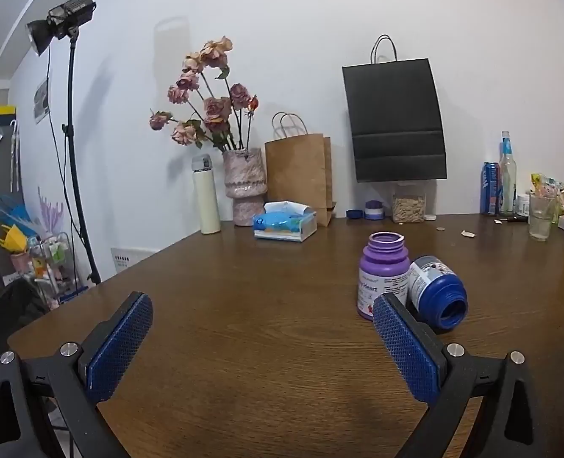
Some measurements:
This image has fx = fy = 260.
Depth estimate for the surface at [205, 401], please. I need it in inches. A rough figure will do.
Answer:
around 8 in
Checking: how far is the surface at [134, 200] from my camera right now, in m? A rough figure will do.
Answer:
around 1.07 m
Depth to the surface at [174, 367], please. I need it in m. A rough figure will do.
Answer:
around 0.24 m
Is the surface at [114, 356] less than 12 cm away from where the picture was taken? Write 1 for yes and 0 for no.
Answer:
1
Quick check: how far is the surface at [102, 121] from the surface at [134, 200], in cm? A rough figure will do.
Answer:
around 47 cm
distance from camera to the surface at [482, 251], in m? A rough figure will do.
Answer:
around 0.42 m
